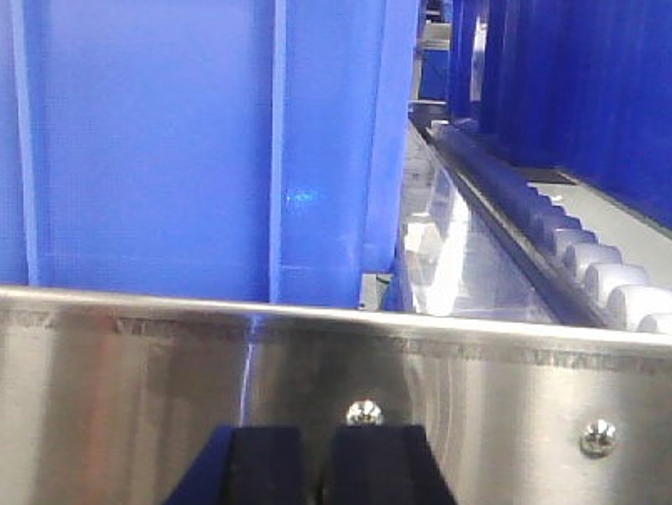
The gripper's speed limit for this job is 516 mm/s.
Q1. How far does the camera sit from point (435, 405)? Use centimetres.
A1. 20.8 cm.

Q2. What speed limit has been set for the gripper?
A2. 516 mm/s

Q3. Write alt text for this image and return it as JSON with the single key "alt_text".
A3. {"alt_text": "Blue plastic bins and white rollers behind a brushed metal panel, seen from a robot gripper's camera"}

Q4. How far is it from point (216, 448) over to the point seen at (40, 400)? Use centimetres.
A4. 13.2 cm.

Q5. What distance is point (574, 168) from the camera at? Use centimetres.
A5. 57.7 cm.

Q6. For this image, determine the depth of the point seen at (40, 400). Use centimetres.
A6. 21.7 cm.

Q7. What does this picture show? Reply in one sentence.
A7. A gripper's dark fingertips are in front of a shiny metal panel with screws, with blue plastic bins and a row of white rollers behind it.

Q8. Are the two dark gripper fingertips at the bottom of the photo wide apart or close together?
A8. Close together

